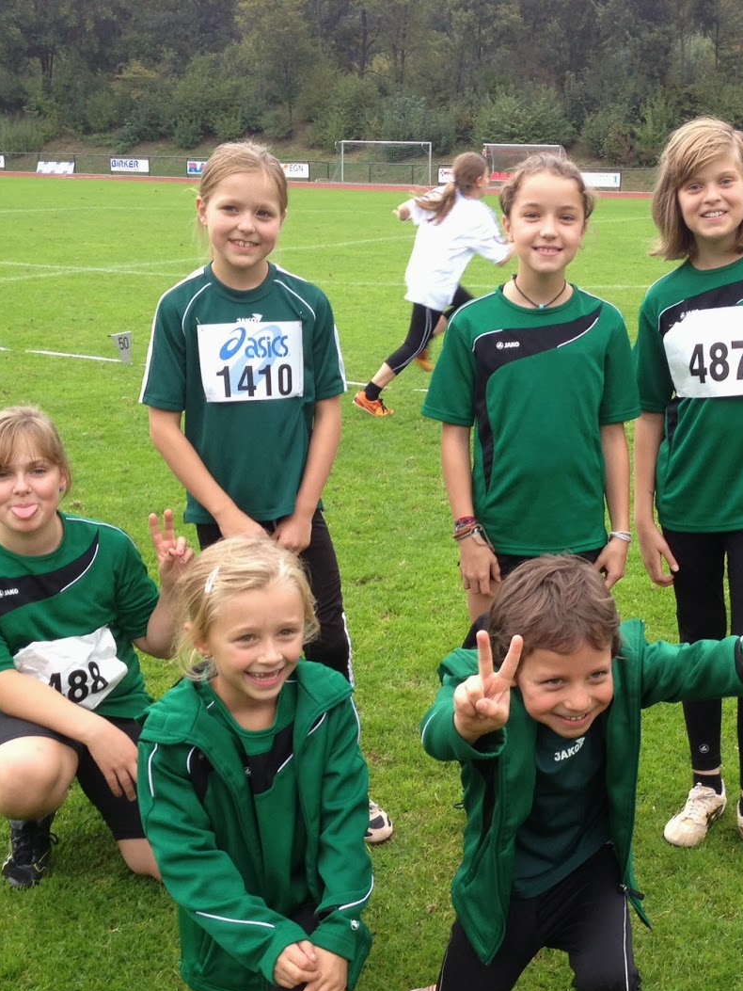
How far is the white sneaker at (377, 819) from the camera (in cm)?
384.5
